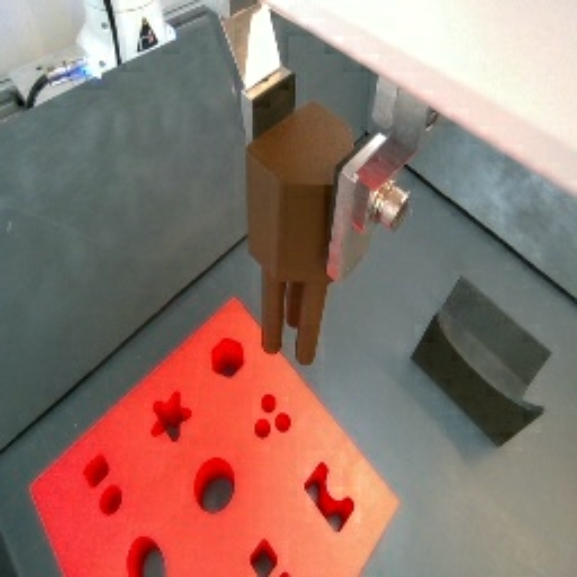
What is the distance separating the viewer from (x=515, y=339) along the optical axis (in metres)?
0.422

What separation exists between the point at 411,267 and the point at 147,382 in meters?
0.366

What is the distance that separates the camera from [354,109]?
598mm

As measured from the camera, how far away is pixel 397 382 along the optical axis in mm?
421

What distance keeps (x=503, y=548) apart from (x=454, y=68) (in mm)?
403

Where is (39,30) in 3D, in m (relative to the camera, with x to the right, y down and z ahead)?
(-0.470, -0.379, 0.679)

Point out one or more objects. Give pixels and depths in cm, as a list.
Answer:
- board [203, 485]: 33.4 cm

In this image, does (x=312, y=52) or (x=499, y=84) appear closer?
(x=499, y=84)

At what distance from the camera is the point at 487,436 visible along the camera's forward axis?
39.6cm

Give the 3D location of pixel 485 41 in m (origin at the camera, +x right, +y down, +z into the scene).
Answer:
(0.038, -0.034, 0.064)

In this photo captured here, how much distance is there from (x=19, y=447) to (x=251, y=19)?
40.1 cm

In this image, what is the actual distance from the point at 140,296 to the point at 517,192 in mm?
511

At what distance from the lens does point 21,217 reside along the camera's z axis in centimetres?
35.3

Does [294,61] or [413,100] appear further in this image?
[294,61]

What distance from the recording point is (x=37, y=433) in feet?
1.204

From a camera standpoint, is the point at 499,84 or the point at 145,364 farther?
the point at 145,364

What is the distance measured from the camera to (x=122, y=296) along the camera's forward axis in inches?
16.22

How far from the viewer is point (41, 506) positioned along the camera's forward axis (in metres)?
0.294
